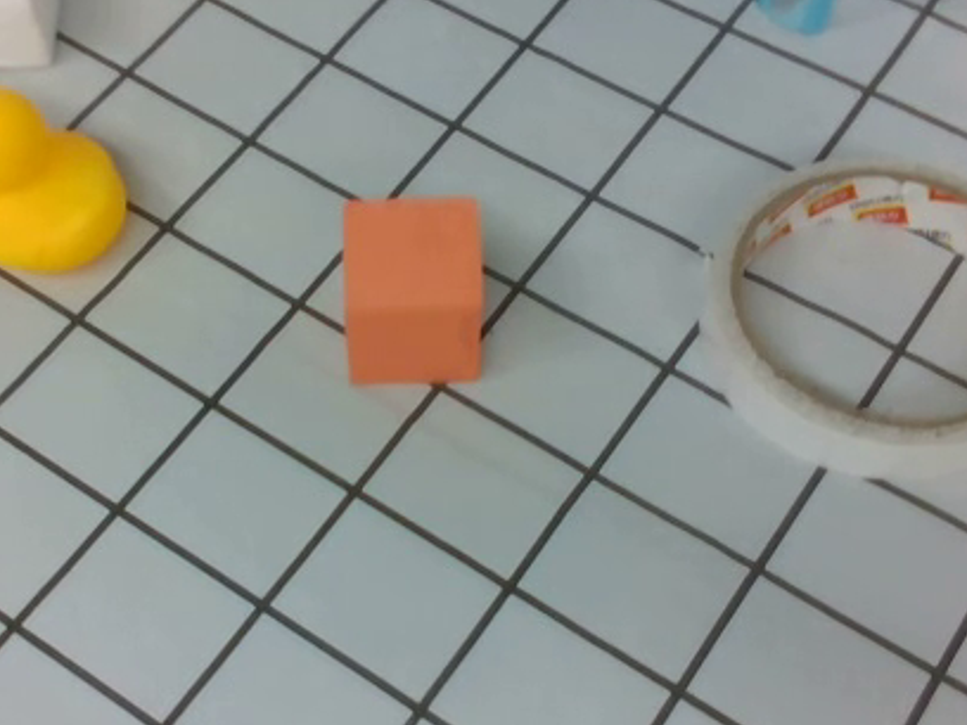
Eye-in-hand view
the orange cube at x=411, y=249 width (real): 1.4 inches
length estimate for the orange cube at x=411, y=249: 1.9 inches
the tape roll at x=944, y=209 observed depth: 16.0 inches
